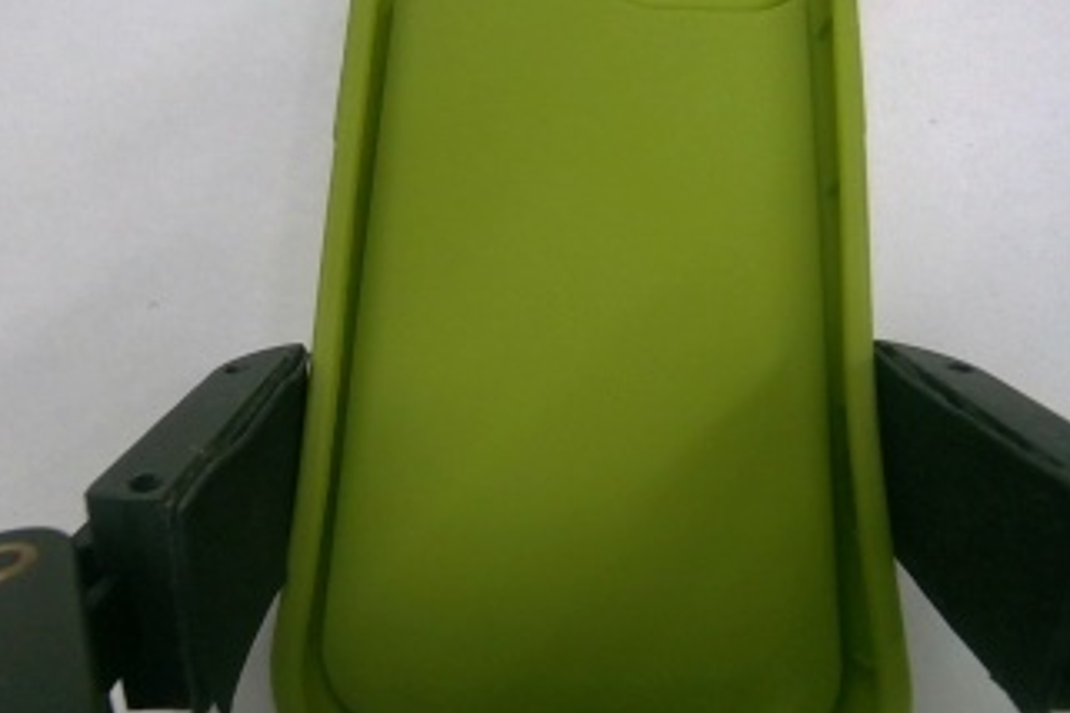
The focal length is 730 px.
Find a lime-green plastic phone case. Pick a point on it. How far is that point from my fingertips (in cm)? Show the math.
Where the fingertips would meet: pixel (569, 390), depth ≈ 11.4 cm
Lime-green plastic phone case: pixel (591, 568), depth ≈ 8.7 cm
Ahead = object depth − fingertip depth = 8.7 − 11.4 = -2.7 cm
Right of the fingertips ≈ 0.1 cm
Down from the fingertips ≈ 2.0 cm
Total distance = √(ahead² + right² + down²) = √((-2.7)² + 0.1² + 2.0²) = 3.4 cm
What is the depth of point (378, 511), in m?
0.089
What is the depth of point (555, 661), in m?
0.085
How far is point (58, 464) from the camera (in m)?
0.107
